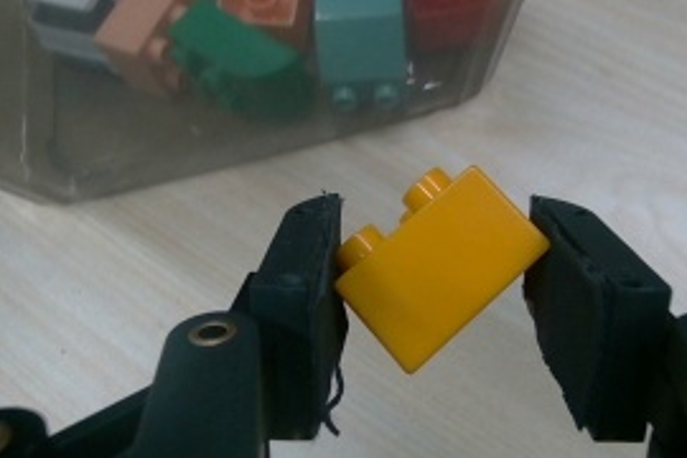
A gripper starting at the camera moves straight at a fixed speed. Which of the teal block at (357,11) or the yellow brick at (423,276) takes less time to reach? the yellow brick
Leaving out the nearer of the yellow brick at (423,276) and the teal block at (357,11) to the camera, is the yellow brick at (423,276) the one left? no
